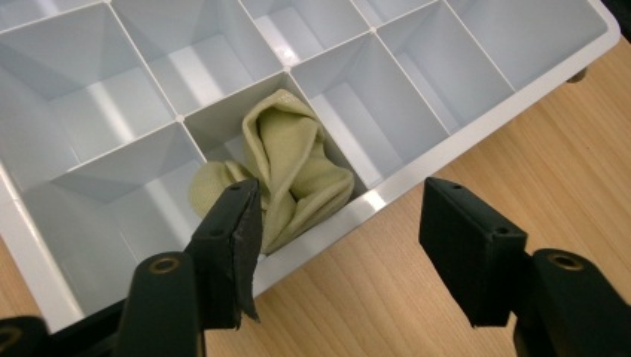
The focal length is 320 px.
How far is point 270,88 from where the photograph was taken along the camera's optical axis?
17.3cm

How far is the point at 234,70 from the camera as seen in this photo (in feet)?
0.712

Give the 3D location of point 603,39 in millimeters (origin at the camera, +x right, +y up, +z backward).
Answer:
(163, 79, -182)

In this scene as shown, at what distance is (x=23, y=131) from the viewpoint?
5.32 inches

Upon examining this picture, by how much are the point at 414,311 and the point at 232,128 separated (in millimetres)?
158

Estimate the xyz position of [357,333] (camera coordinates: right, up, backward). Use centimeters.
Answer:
(2.6, -9.3, -19.1)

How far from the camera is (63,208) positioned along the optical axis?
128 mm

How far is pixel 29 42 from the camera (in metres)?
0.152

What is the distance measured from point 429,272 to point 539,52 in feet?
0.550

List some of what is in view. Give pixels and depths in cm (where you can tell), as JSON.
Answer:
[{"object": "yellow-green cloth", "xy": [290, 174]}, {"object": "white tray", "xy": [476, 140], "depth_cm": 14.7}]

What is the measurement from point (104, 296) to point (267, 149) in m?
0.083

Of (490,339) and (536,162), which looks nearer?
(490,339)

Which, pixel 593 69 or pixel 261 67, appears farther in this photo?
pixel 593 69

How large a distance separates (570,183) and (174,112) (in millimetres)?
288

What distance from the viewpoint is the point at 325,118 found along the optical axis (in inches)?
8.71

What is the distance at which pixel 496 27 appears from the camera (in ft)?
0.773

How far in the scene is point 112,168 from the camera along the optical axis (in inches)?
5.95
